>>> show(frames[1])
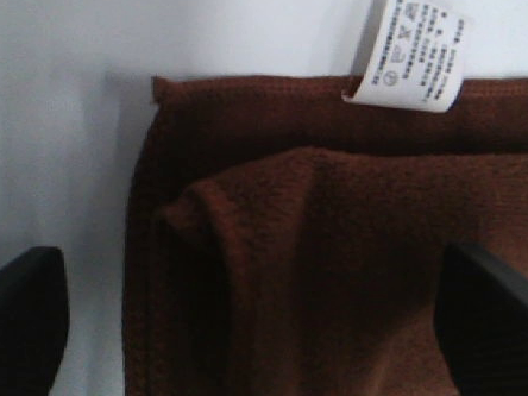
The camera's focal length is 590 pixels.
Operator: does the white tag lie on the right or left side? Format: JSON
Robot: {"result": "right"}
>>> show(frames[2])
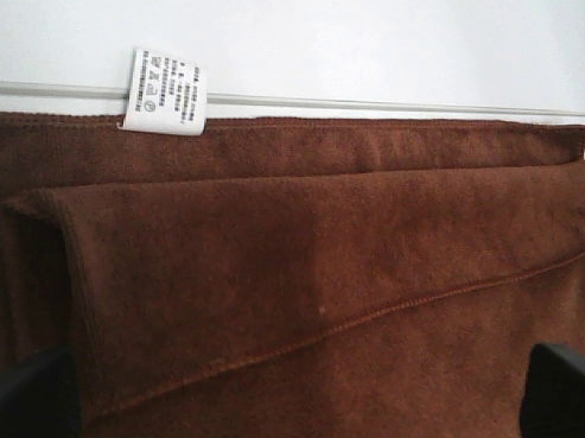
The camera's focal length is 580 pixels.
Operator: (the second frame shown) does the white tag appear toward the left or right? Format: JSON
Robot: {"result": "left"}
